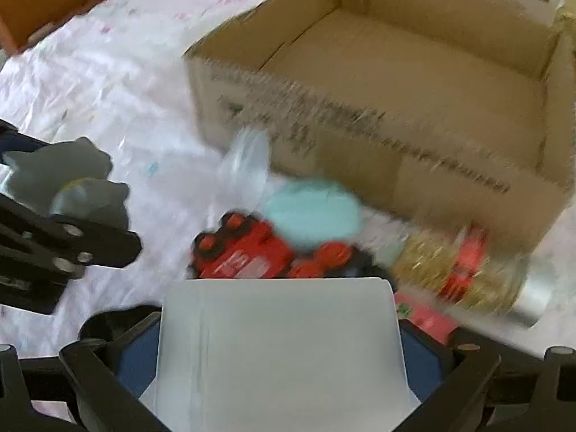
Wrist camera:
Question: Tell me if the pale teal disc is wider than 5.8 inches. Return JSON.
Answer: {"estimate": false}

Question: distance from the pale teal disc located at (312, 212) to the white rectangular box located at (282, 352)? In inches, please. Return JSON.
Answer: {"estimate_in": 5.3}

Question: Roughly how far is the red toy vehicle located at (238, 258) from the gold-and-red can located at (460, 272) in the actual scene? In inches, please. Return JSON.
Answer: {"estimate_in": 4.6}

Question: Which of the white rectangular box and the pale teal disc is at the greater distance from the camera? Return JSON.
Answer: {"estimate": "pale teal disc"}

